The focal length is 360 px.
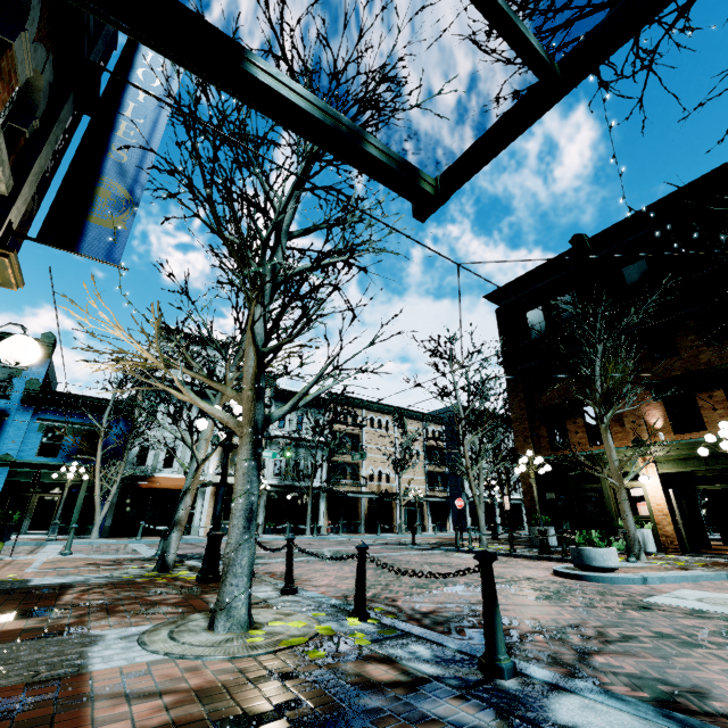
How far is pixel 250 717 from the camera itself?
231 cm

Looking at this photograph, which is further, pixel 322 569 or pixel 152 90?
pixel 322 569

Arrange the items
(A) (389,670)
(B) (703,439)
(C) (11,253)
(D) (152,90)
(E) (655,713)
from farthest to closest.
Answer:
(B) (703,439)
(D) (152,90)
(C) (11,253)
(A) (389,670)
(E) (655,713)

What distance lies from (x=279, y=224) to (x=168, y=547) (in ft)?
24.4

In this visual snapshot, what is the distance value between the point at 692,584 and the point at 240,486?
10.2m

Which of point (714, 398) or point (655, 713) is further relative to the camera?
point (714, 398)

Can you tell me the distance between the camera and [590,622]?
16.3 ft

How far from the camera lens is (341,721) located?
2268 millimetres

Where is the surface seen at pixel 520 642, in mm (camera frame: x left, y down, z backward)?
(-1783, 3170, -4148)

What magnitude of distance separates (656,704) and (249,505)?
4.03 meters

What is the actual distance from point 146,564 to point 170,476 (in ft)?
55.1

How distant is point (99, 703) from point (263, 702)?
110 cm

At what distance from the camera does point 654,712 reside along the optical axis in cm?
232

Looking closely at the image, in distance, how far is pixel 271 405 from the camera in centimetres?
2916

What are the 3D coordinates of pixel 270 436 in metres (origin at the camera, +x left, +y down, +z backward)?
(7.36, 5.67, -28.56)

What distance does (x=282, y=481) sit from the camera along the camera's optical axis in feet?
93.0

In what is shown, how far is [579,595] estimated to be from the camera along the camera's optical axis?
266 inches

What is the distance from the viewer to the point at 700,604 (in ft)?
19.8

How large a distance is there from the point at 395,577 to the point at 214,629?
583 cm

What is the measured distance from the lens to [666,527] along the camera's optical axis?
13477 mm

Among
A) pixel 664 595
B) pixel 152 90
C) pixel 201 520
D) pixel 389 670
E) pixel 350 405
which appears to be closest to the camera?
pixel 389 670

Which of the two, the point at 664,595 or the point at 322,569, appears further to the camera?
the point at 322,569

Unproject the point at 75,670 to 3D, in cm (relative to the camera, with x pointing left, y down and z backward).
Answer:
(229, 244, -290)
